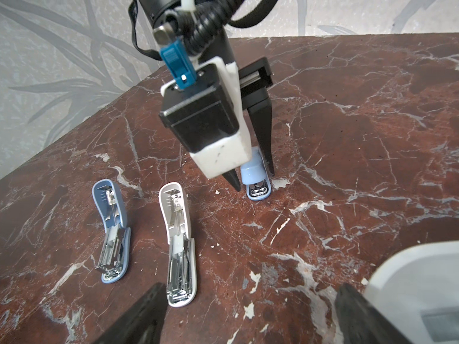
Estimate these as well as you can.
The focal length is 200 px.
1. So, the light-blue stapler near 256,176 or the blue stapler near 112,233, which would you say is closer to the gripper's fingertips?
the light-blue stapler
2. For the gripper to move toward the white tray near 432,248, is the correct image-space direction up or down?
up
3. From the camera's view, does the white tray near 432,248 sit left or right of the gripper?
right
